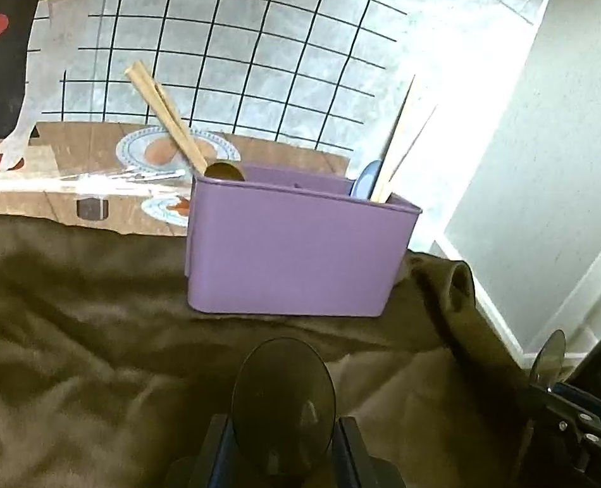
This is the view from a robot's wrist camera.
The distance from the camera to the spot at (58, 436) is 7.0 inches.
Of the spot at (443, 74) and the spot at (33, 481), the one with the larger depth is the spot at (443, 74).
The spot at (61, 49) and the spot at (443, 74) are 13.9 inches apart.
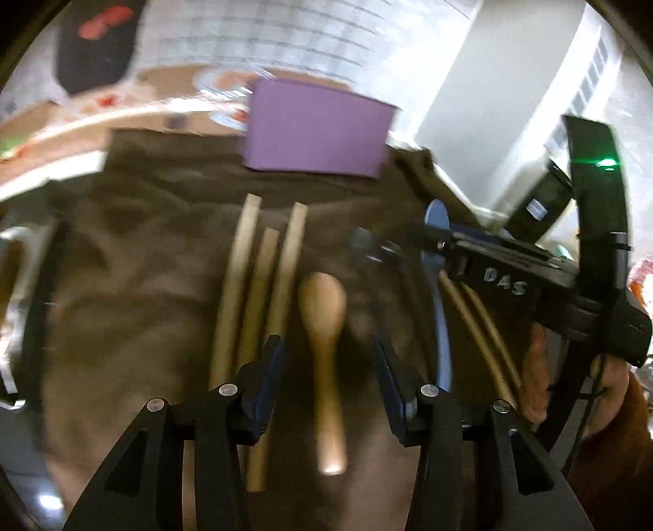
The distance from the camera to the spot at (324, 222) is 9.6 inches.
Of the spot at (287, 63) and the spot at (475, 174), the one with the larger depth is the spot at (475, 174).
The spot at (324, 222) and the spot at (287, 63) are 9.6 inches apart.
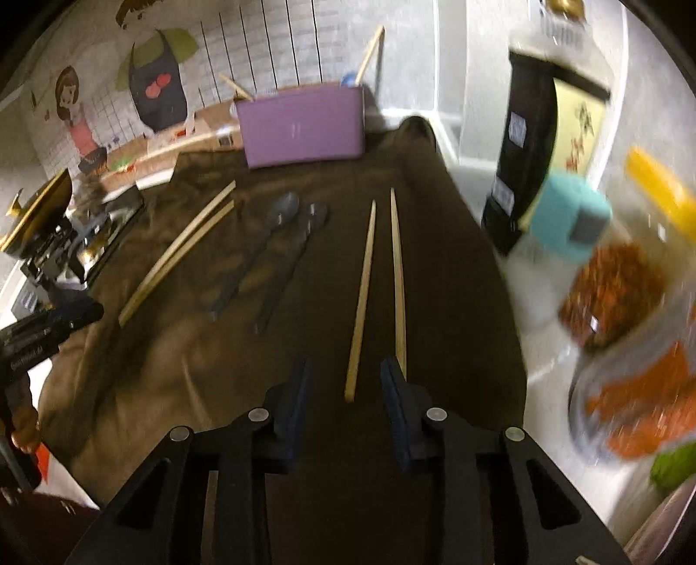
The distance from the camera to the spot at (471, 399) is 5.1 inches.
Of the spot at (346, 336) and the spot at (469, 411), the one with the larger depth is the spot at (346, 336).
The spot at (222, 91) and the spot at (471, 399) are 22.8 inches apart.
